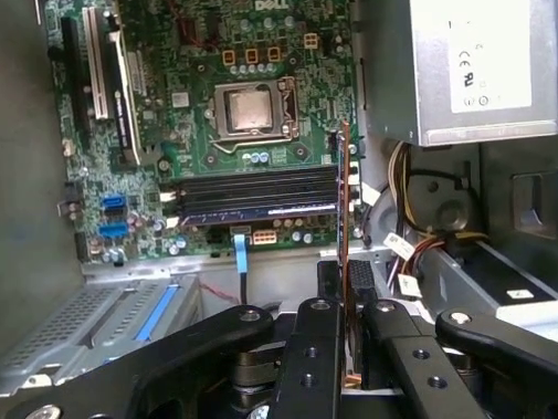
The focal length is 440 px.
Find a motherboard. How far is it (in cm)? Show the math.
Pixel: (206, 90)
Opposite edges: (57, 106), (355, 80)
Span in pixels = √((355 - 57)² + (106 - 80)²) = 299 px
Actual span ≈ 24.5 cm
Depth = focal length × actual span / span in pixels = 440 × 24.5 / 299 = 36.1 cm
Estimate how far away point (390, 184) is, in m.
0.38
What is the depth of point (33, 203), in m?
0.32
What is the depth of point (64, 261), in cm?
34.9
